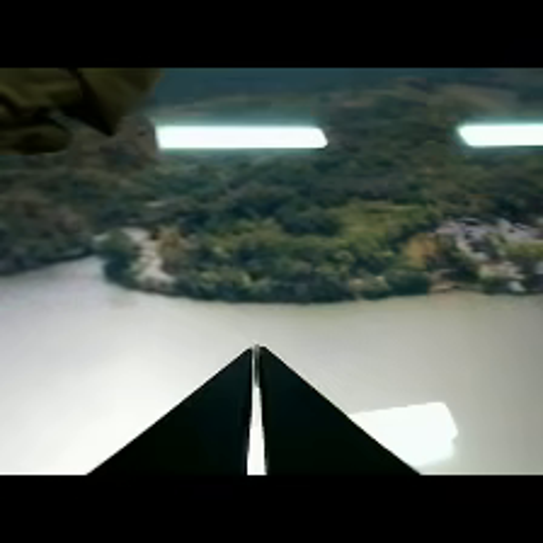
**From this vantage point, how far off is the spot at [340, 362]? Give it in inches. Digits only.**
16.5

**Which is closest to the camera between the spot at [517, 238] and the spot at [216, 270]?**
spot at [216, 270]

**Does the spot at [110, 352] lie beyond 9.3 inches of the camera? (yes/no)**
Yes.

**Where along the depth axis is the spot at [76, 214], counting from the camera? Give it in inches. Digits only.**
17.5

**Depth to the spot at [435, 311], please. Give it in inches. Digits only.**
18.1

**How far would I have to move to get from the spot at [76, 214] to the spot at [435, 311] in a straight line? Give it in inches. Digits only.**
11.4

